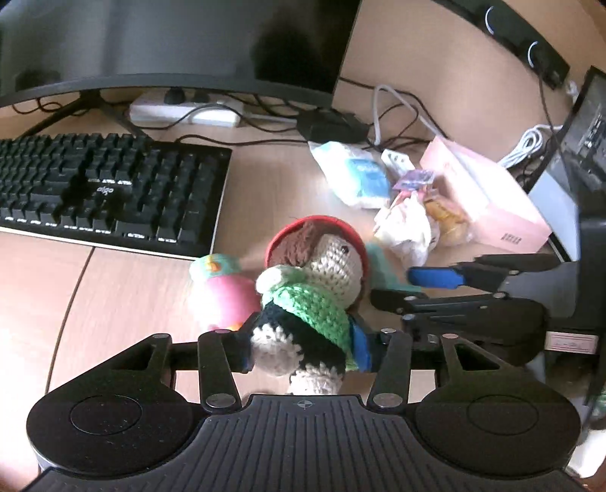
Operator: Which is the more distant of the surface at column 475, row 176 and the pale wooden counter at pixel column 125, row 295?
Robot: the surface at column 475, row 176
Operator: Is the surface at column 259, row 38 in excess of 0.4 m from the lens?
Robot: no
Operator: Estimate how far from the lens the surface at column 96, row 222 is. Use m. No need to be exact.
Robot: approximately 0.19 m
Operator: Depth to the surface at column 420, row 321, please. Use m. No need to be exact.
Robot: approximately 0.14 m
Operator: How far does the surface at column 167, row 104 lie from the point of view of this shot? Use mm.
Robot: approximately 347 mm
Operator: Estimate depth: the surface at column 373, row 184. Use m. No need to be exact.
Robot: approximately 0.30 m
